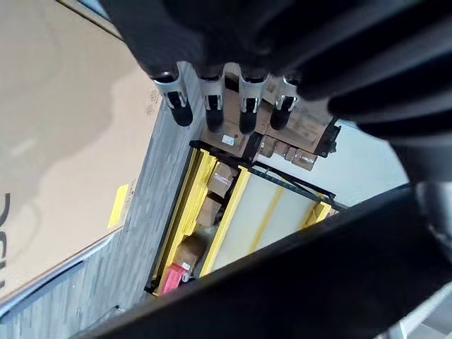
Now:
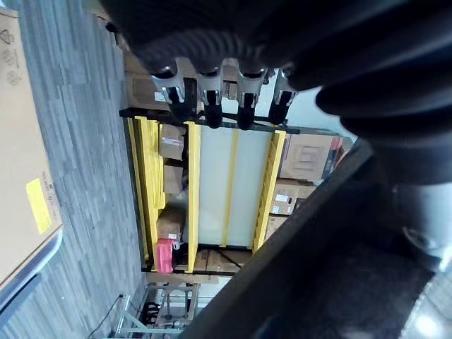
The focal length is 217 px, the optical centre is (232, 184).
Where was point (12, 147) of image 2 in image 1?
[125, 156]
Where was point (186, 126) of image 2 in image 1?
[239, 170]
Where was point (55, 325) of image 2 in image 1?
[55, 310]
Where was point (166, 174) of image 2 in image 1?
[204, 205]
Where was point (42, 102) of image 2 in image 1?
hidden
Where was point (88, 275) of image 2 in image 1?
[102, 273]
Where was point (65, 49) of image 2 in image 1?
hidden
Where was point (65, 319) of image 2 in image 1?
[65, 308]
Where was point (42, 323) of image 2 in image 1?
[47, 302]
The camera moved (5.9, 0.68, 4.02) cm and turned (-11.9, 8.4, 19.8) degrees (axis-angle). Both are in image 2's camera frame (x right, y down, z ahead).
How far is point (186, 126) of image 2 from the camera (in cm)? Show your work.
Match in image 1: (239, 170)
Lens distortion: small
Without the rotation = (239, 170) rotated by (11.9, -8.4, -19.8) degrees = (194, 128)
Disparity in x = 194 - 186 = 8 px, too small to triangulate
Estimated depth ≈ 172.7 cm
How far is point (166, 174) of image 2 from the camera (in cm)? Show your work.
Match in image 1: (204, 205)
Lens distortion: small
Without the rotation = (204, 205) rotated by (11.9, -8.4, -19.8) degrees = (173, 175)
Disparity in x = 173 - 166 = 7 px, too small to triangulate
Estimated depth ≈ 192.5 cm
